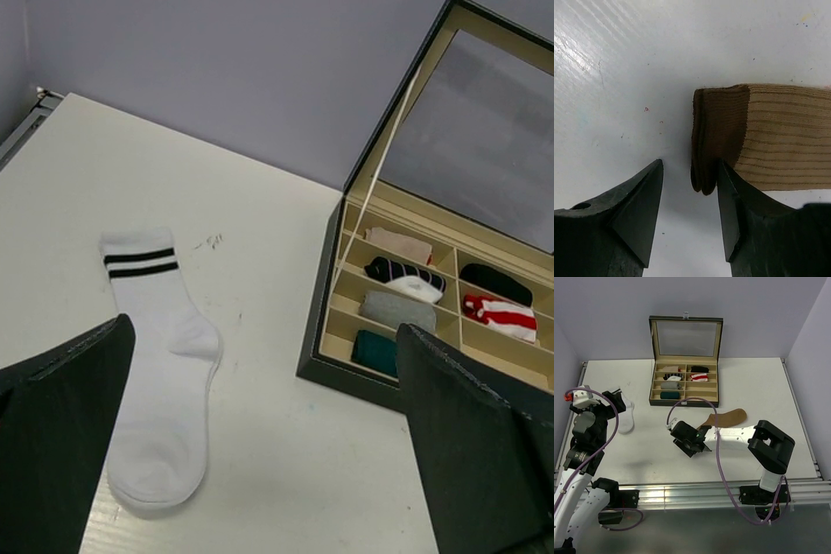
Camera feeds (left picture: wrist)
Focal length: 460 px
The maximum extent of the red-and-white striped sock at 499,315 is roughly 9.8cm.
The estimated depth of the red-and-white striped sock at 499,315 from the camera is 55.3cm.
